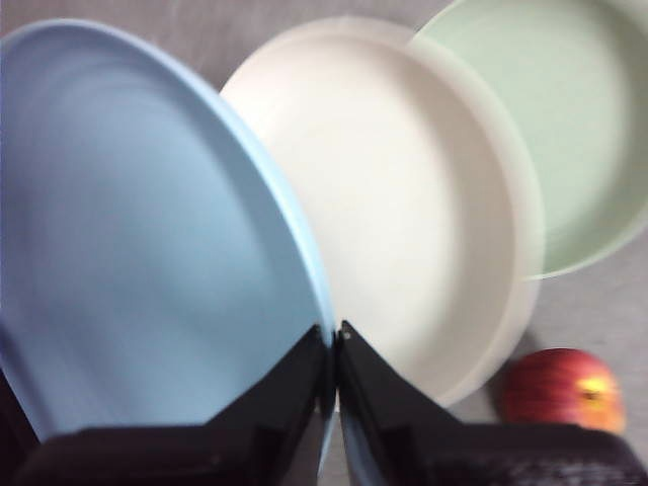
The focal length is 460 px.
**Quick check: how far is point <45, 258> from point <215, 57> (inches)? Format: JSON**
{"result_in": 9.6}

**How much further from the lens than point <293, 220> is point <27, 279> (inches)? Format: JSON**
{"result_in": 2.8}

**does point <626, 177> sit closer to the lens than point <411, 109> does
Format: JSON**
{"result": false}

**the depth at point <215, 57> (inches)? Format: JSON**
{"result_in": 14.8}

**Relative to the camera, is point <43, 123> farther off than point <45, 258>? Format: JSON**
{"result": false}

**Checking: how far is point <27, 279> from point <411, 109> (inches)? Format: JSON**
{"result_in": 7.6}

